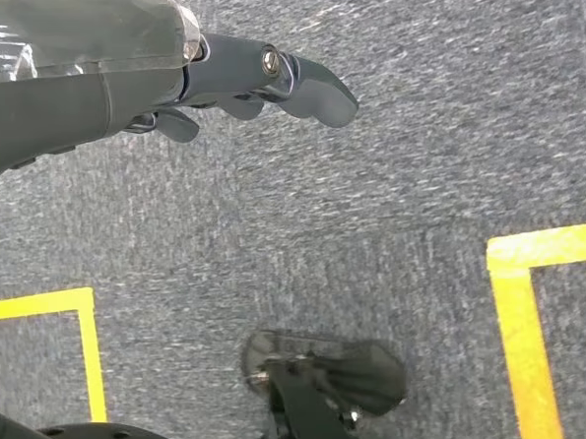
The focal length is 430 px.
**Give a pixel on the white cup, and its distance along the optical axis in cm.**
The camera can't see the white cup from here.

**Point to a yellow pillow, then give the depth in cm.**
I can't answer that: there isn't a yellow pillow in the photo.

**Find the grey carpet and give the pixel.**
x=379, y=156

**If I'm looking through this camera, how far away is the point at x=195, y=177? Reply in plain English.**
Somewhere near 52.2cm.

